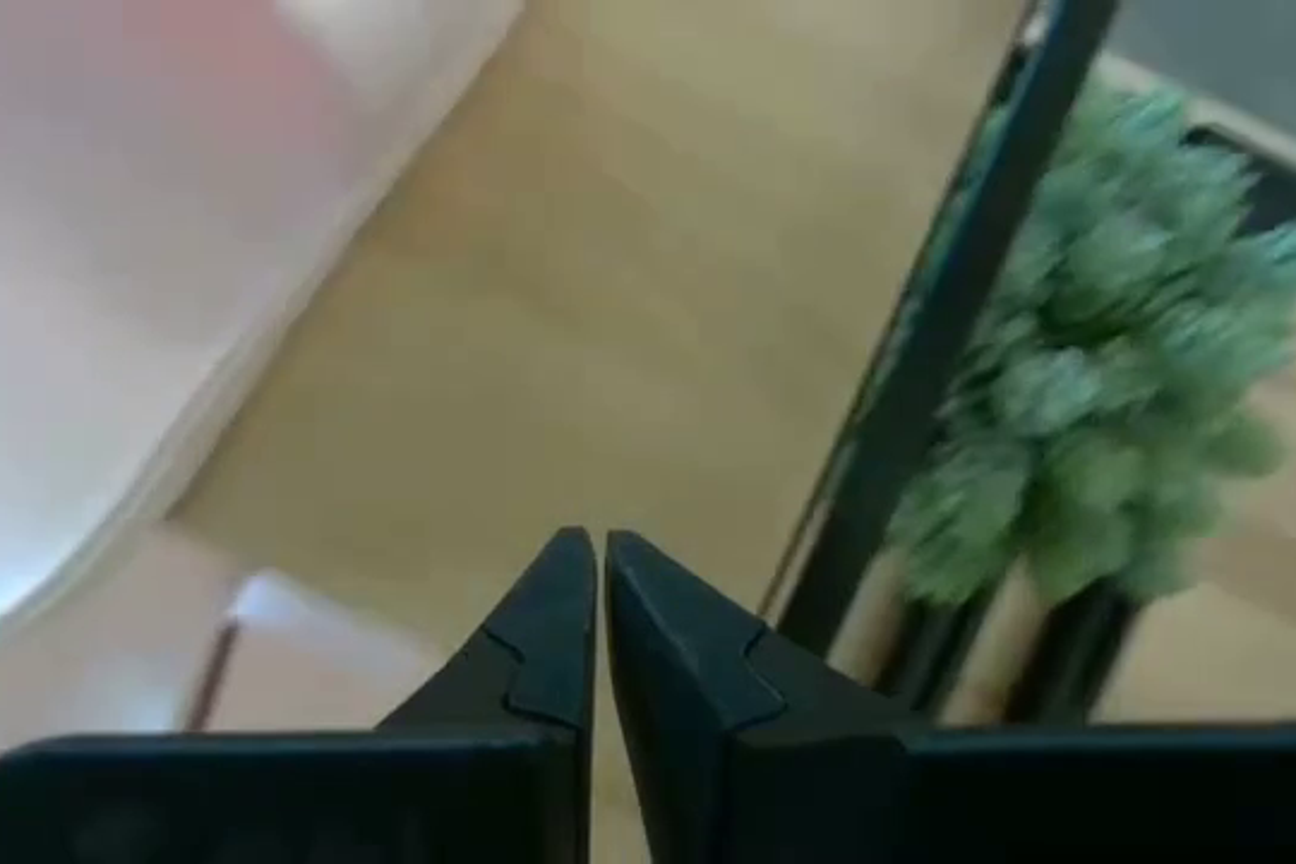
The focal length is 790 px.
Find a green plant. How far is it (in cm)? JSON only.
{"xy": [1138, 315], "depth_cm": 19.0}
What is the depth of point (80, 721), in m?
0.288
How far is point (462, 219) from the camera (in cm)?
17.3
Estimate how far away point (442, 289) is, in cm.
17.3
